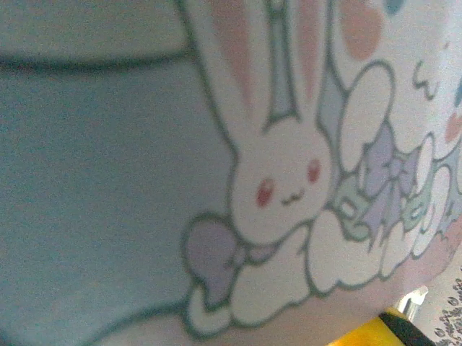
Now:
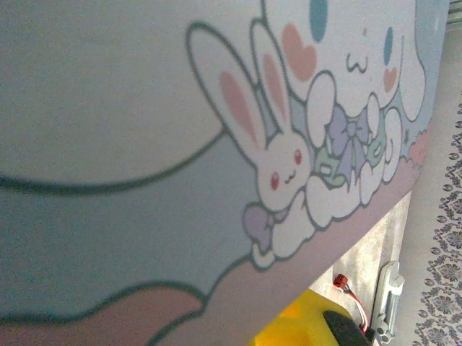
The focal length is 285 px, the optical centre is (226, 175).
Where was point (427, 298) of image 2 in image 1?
[447, 317]
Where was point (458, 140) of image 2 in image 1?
out of view
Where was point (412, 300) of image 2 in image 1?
[430, 316]
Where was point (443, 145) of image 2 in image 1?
out of view
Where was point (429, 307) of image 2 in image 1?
[448, 327]
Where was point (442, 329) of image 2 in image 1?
out of view
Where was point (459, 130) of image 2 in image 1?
out of view
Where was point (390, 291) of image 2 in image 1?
[409, 298]
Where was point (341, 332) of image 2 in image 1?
on the gripper
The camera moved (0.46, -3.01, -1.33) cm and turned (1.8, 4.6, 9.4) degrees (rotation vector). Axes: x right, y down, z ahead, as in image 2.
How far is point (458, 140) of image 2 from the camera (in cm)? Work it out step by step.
Same point in image 1: out of view, so can't triangulate
Depth by eye ≈ 51.9 cm
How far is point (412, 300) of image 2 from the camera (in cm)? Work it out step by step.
Same point in image 1: (430, 316)
Lens distortion: small
With the camera's turn undone = (430, 316) rotated by (-1.8, -4.6, -9.4) degrees = (419, 287)
Disparity in y = 287 - 300 = -13 px
Pixels from centre = 287 - 175 = 112 px
Depth = (focal length × move down - pixels from centre × move ahead) / disparity = (285 × (-3.01) - 112 × (-1.33)) / (-13) = (-857.85 - (-148.96)) / (-13) = -708.89 / (-13) = 54.5 cm
